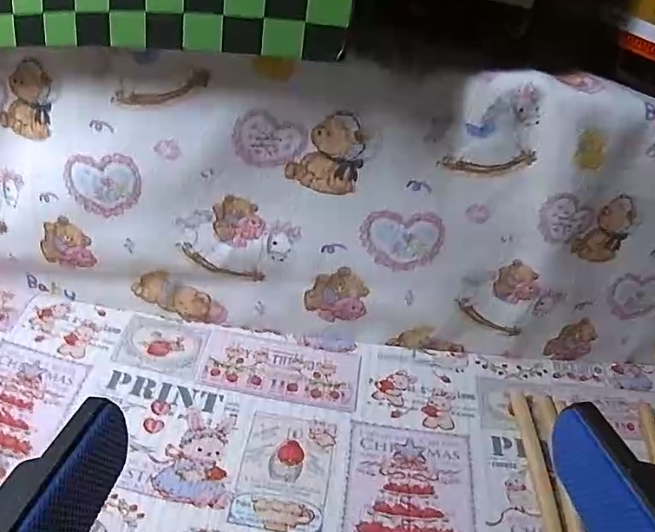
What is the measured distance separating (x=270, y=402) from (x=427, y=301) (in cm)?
8.8

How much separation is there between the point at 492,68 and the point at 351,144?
6.3cm

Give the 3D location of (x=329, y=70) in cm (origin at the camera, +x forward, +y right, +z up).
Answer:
(18.6, 0.1, 7.2)

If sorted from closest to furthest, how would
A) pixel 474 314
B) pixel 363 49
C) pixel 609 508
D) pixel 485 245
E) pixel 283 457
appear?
pixel 609 508 → pixel 363 49 → pixel 283 457 → pixel 485 245 → pixel 474 314

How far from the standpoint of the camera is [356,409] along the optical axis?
23.4 centimetres

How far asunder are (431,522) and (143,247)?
0.174 meters

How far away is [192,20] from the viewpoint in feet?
0.510

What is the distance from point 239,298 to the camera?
25.6 centimetres

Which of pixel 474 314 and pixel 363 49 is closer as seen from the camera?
pixel 363 49

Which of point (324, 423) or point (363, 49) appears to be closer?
point (363, 49)

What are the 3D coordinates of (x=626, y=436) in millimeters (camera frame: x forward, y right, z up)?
(233, 153, -89)

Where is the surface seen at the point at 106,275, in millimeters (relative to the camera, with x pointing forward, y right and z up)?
(248, -110, -5)

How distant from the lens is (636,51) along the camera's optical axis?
201 mm

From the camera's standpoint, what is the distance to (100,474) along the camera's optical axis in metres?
0.094

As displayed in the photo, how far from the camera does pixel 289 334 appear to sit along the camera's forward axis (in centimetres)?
26.8

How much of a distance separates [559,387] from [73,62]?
0.277 metres

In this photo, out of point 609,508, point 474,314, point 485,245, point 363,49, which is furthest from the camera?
point 474,314

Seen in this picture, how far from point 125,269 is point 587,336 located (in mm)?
244

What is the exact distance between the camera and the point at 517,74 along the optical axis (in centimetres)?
18.9

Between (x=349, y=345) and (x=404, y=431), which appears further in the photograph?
(x=349, y=345)

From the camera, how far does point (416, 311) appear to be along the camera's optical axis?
0.258 meters

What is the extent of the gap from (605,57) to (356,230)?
14.6 centimetres

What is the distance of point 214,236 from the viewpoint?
0.234 m
